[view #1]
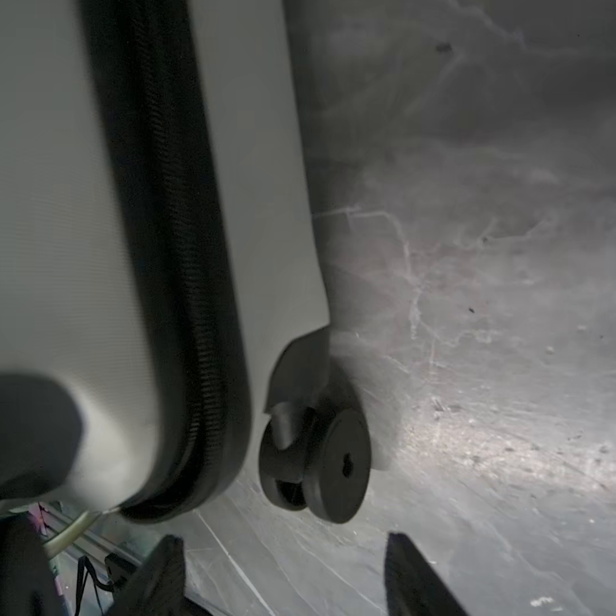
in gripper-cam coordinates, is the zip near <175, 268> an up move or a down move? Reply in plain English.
The gripper should go up.

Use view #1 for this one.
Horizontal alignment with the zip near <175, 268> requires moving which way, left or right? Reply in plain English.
Easy: left.

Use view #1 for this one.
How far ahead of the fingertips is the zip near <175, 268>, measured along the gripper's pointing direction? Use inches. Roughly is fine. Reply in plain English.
Approx. 2 inches.

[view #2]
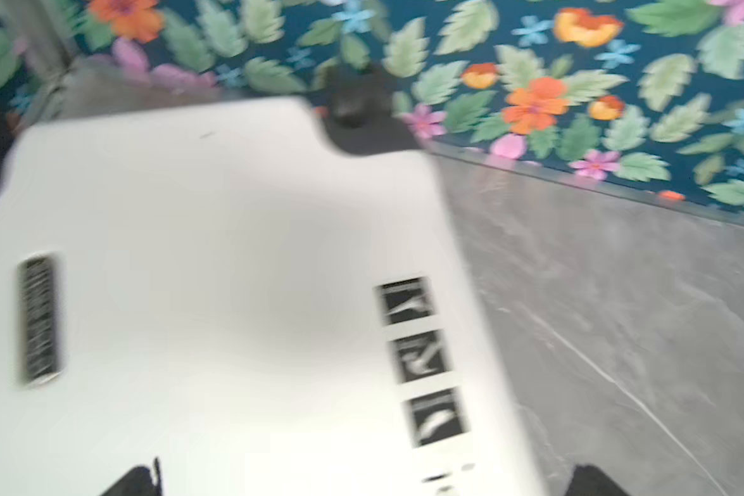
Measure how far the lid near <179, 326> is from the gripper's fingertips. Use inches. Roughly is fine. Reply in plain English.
Estimated at 6 inches.

